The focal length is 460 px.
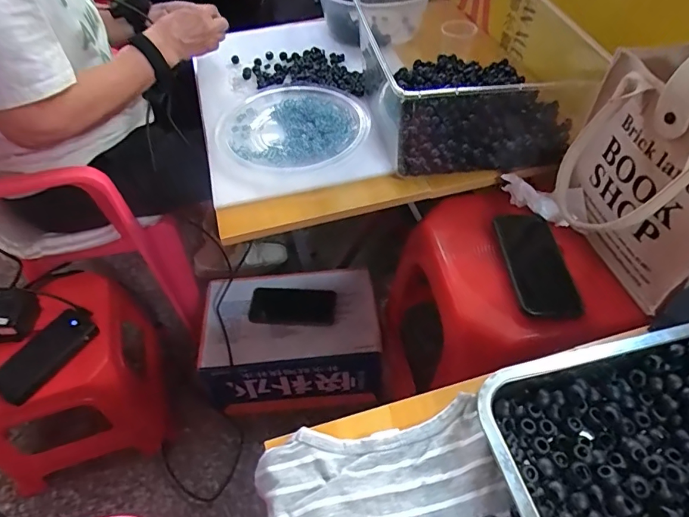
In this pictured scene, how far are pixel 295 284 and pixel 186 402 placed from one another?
1.077 ft

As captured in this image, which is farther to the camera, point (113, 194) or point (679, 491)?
point (113, 194)

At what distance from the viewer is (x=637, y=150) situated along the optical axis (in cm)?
51.0

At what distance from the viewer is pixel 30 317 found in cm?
78.2

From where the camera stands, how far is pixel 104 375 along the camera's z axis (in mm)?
750

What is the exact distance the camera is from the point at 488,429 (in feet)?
1.125

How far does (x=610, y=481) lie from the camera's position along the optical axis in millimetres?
335

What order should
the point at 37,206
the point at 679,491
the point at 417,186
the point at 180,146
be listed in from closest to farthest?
the point at 679,491 → the point at 417,186 → the point at 37,206 → the point at 180,146

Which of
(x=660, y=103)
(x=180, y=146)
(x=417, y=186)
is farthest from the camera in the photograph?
(x=180, y=146)

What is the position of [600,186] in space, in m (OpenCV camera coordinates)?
(0.324, -0.091, 0.576)

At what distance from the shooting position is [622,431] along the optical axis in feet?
1.214

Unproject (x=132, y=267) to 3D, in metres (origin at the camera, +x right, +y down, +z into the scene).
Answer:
(-0.536, 0.022, 1.154)

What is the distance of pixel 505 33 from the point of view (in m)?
0.925

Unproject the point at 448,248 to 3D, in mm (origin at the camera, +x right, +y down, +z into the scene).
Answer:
(147, -14, 644)

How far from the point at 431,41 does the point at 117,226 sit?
2.336 ft

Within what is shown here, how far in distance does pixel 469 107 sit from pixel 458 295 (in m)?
0.281

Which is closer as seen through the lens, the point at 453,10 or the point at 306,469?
the point at 306,469

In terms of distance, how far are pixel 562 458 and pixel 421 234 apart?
379 millimetres

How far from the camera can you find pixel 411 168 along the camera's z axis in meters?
0.629

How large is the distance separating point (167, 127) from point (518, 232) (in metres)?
0.636

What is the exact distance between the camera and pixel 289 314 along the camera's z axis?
0.879m

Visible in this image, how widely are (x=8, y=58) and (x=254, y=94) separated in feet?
1.115
